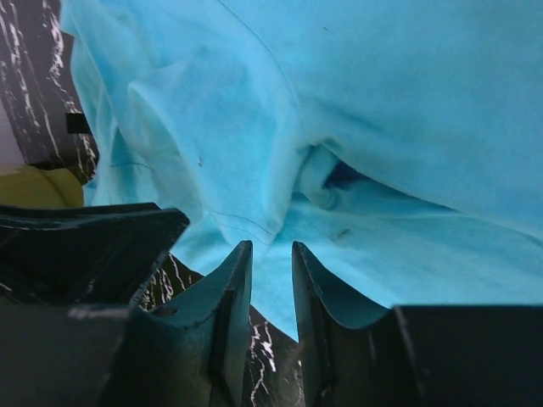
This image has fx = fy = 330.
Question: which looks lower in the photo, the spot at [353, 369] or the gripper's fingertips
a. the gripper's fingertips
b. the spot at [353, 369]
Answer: b

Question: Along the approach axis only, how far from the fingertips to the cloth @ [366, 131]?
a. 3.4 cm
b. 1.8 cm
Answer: b

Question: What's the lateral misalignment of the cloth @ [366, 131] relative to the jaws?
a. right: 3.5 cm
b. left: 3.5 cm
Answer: a

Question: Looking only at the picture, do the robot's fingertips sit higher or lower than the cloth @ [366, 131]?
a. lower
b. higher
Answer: a

